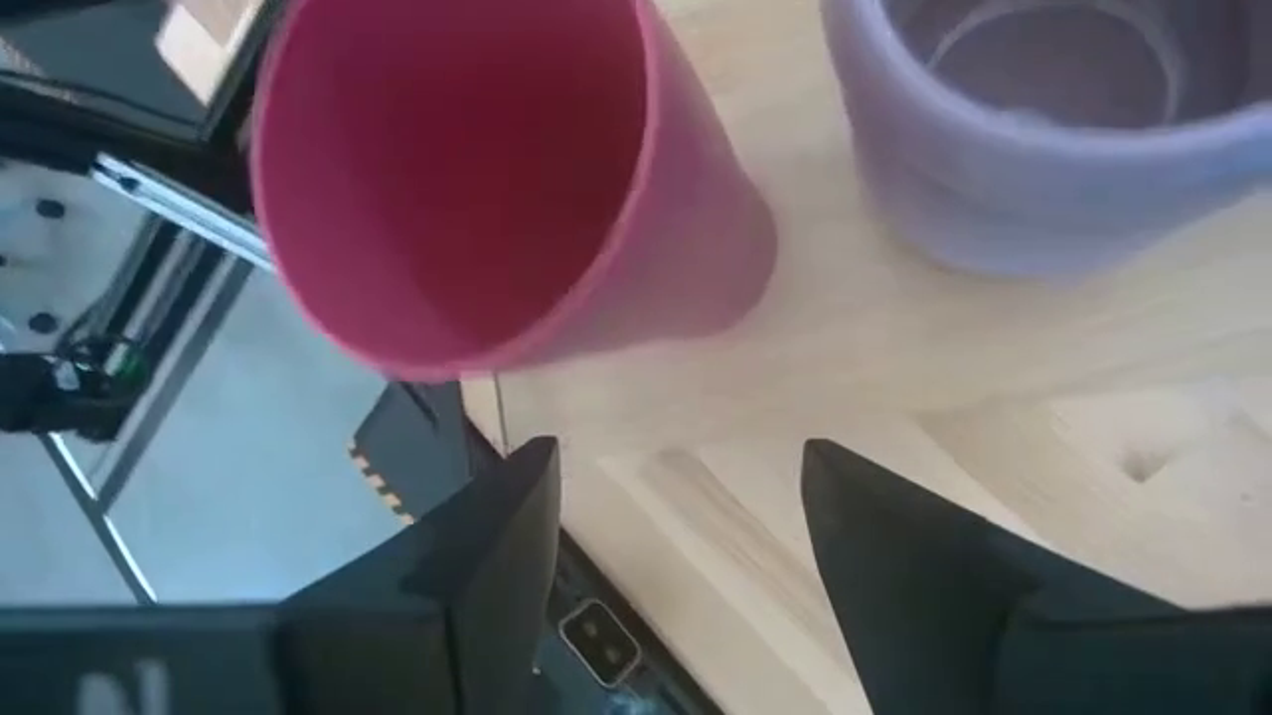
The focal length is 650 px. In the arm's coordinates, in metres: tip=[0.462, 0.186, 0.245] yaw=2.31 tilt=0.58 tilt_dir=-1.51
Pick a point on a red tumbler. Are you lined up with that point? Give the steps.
Red tumbler: pixel (462, 157)
Where the gripper would land: (818, 416)
Gap right in the picture ≈ -0.052 m
Gap up in the picture ≈ 0.059 m
Picture right, in the arm's axes = (cos(yaw), sin(yaw)) = (cos(2.31), sin(2.31)) = (-0.674, 0.739)
Picture up, in the arm's axes = (-sin(yaw), cos(yaw)) = (-0.739, -0.674)
Move = gap right * picture right + gap up * picture up = -0.052 * (-0.674, 0.739) + 0.059 * (-0.739, -0.674) = (-0.009, -0.078) m
Target = tip + move = (0.462, 0.186) + (-0.009, -0.078) = (0.453, 0.108) m
Distance to move = sqrt((-0.009)^2 + (-0.078)^2) = 0.079 m
Lined up (within 0.02 m)? 0.079 >= 0.02, so no
